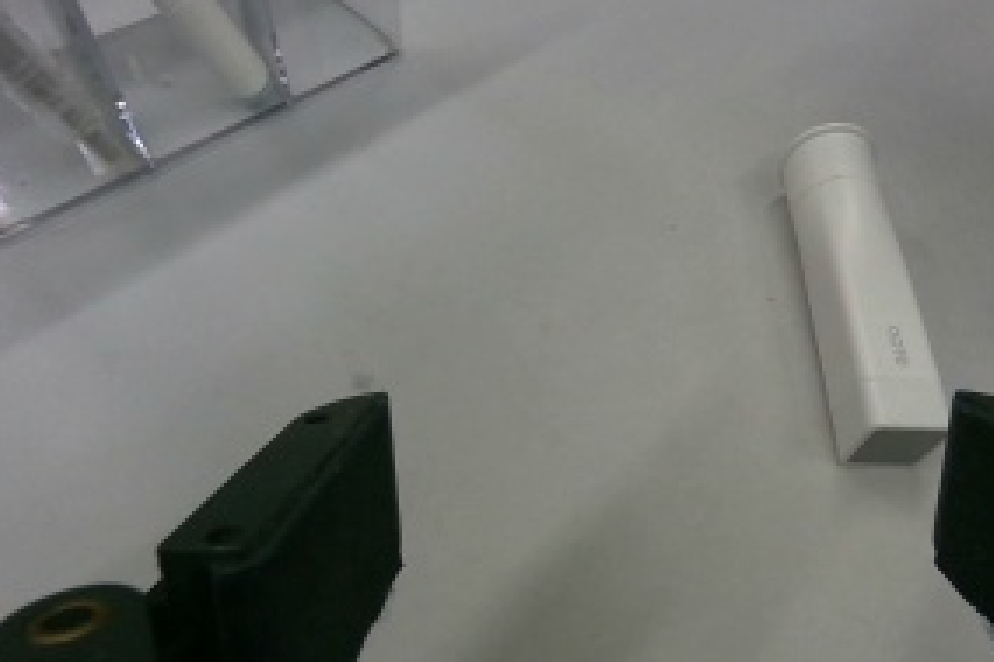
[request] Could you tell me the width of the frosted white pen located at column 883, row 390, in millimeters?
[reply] I'd say 24 millimeters.
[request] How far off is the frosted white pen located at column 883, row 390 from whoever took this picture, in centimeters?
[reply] It's roughly 16 centimeters from the lens.
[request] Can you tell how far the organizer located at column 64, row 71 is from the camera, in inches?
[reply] That's 6 inches.
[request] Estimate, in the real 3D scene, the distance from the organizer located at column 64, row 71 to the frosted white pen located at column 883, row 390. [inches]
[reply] My estimate is 7 inches.
